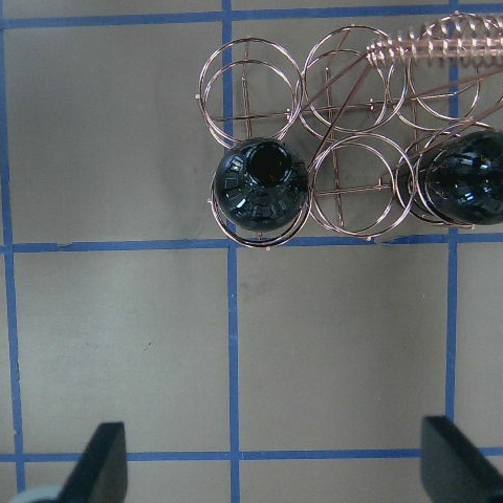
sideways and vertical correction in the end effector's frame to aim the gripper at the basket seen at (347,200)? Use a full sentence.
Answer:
The sideways and vertical offset from the gripper's axis to the basket seen at (347,200) is 10.9 cm to the right and 7.9 cm up.
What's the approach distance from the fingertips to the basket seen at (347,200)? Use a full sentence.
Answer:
The basket seen at (347,200) lies ahead of the gripper tips, along the gripper axis, by 36.9 cm.
